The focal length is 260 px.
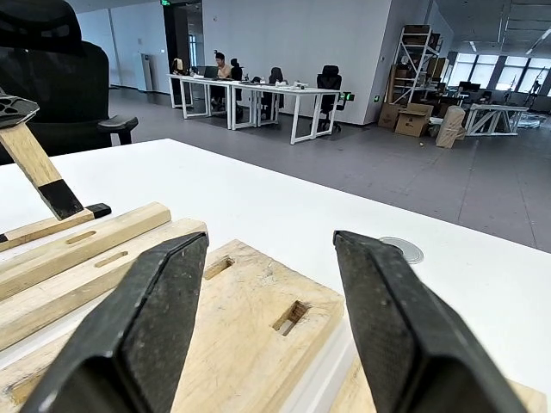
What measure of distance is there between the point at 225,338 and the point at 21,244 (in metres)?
0.293

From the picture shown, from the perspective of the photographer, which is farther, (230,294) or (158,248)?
(230,294)

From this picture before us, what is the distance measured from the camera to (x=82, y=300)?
0.769ft

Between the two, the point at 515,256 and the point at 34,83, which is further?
the point at 34,83

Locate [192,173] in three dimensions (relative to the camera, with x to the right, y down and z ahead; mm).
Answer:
(-164, -102, 535)

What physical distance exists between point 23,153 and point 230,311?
0.801ft

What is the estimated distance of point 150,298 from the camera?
2.38 inches

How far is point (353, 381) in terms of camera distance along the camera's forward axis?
16.6 cm

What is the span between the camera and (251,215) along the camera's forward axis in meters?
0.398

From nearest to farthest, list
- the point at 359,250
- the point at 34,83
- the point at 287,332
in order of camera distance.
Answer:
the point at 359,250
the point at 287,332
the point at 34,83

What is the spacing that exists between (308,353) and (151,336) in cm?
14.9

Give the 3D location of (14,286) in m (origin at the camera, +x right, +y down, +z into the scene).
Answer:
(-0.236, 0.058, 0.236)

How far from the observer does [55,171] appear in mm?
265

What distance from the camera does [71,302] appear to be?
22.7 centimetres

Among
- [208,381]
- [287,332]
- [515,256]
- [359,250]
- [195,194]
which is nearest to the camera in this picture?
[359,250]

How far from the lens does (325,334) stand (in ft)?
0.667

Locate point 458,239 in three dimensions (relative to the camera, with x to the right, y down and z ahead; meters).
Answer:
(0.261, 0.023, 0.369)

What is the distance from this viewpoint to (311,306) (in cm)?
21.4

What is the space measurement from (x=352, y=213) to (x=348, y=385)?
0.293 m

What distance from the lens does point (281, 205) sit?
0.434 metres

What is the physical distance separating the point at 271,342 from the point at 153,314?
141 millimetres

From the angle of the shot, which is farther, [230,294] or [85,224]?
[85,224]

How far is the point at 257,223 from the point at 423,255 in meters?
0.221
